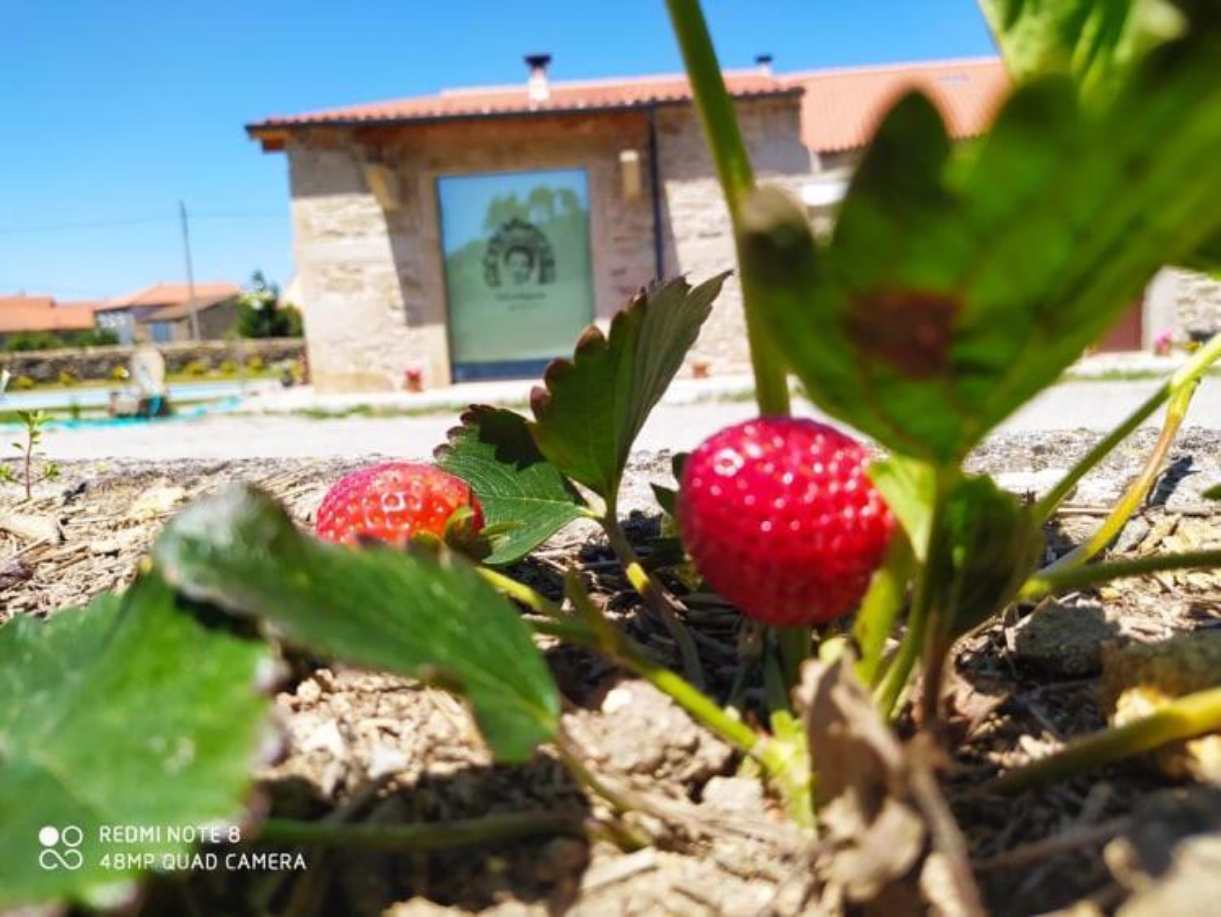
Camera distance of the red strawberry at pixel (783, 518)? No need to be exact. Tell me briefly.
About 21 cm from the camera.
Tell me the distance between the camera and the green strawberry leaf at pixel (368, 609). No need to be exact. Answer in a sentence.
It's 20 cm away.
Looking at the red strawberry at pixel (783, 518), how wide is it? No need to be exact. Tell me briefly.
About 3 cm across.
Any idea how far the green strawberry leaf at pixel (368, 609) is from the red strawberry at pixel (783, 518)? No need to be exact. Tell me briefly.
Looks like 6 cm.
